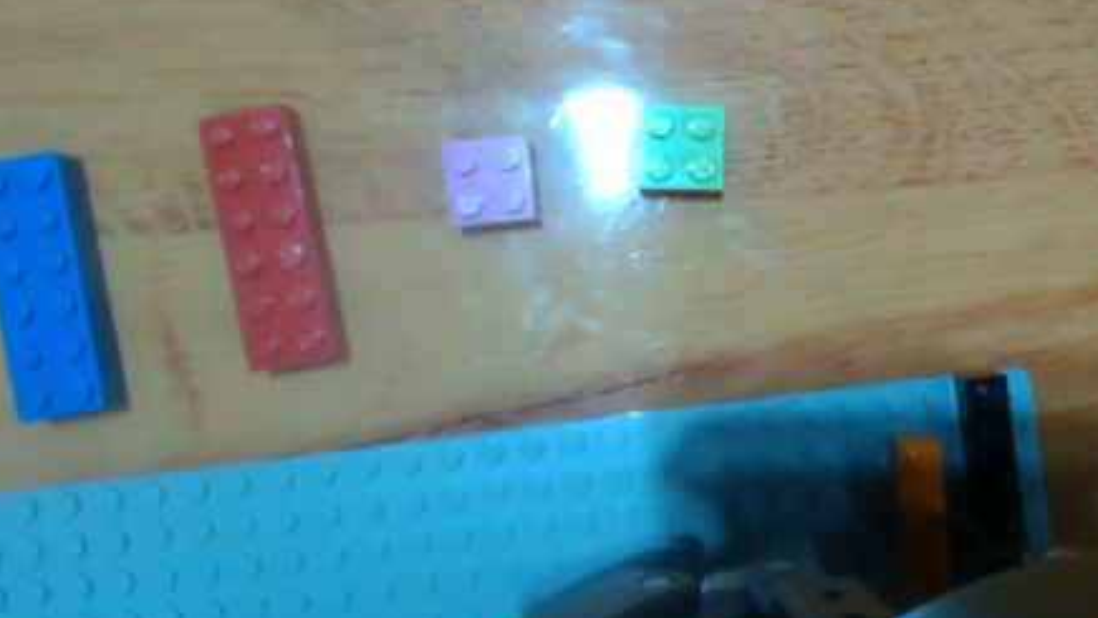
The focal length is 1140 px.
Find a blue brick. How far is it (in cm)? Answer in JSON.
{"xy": [31, 195], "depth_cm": 21.1}
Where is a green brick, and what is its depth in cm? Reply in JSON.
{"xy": [680, 139], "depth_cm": 21.9}
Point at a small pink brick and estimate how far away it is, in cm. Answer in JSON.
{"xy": [490, 177], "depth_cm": 21.7}
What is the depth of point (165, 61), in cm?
22.1
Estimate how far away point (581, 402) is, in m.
0.226
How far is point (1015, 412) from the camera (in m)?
0.205
